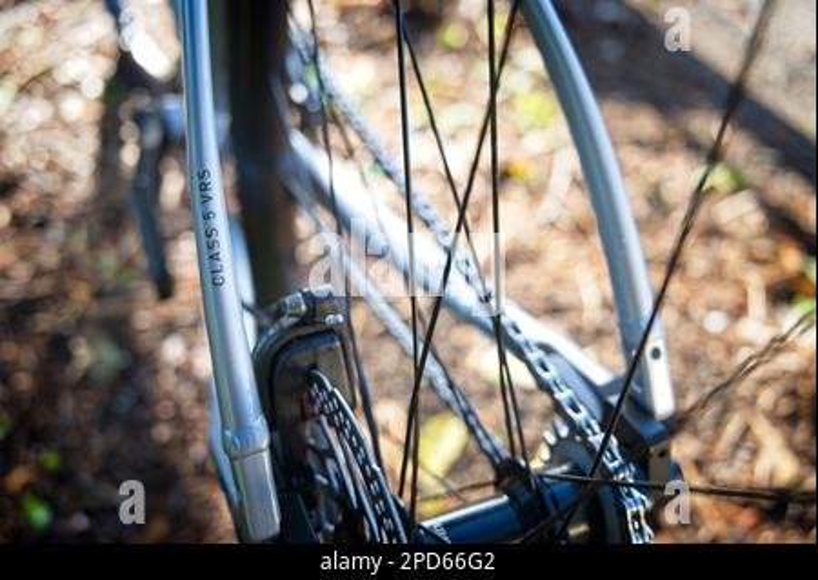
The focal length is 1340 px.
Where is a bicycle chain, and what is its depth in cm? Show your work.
Location: (511, 331)
Opposite edges: (297, 33), (649, 539)
Span in the image = sqrt((649 - 297)**2 + (539 - 33)**2) = 616 px
Physical span ~ 27.0 cm
Distance from the camera = focal length * physical span / span in the image = 1340 * 27.0 / 616 = 58.7 cm
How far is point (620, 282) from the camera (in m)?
0.609
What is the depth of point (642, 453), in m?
0.587
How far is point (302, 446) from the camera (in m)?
0.635
